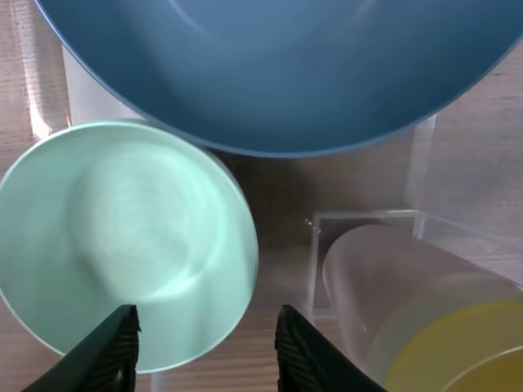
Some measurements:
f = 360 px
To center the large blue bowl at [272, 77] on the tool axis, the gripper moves 1.2 inches right and 1.9 inches up.
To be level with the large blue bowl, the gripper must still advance 4.4 inches.
